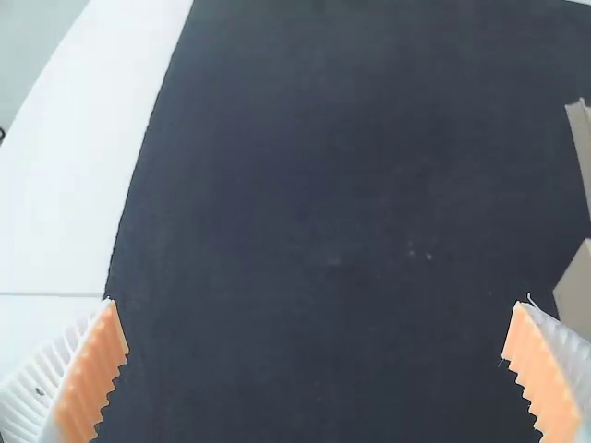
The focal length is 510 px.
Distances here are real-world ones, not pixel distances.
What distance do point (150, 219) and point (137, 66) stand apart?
318mm

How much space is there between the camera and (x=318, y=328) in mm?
418

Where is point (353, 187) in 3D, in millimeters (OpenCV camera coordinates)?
(35, -43, 513)

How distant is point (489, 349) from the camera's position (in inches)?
15.73

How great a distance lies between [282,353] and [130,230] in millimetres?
206

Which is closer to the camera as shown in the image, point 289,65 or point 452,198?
point 452,198

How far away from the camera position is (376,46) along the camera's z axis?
68.1 cm

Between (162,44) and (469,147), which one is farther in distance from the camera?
(162,44)

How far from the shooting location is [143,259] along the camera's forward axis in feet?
1.52

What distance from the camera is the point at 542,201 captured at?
497mm

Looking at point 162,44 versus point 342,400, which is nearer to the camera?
point 342,400

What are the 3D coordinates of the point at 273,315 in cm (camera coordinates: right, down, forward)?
(-3.8, 7.1, 42.7)

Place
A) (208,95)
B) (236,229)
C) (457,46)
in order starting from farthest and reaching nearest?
(457,46), (208,95), (236,229)

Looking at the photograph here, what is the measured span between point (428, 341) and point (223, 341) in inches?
6.68

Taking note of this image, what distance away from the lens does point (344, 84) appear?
623 millimetres

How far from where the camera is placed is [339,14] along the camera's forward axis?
74.6 cm

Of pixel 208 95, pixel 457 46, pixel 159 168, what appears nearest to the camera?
pixel 159 168

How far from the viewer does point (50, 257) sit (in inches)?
18.83

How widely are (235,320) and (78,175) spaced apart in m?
0.29

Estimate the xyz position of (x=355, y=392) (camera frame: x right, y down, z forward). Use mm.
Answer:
(29, 127, 383)

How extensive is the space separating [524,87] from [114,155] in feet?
1.79

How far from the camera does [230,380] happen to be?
0.39 meters

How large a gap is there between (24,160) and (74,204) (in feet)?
0.49
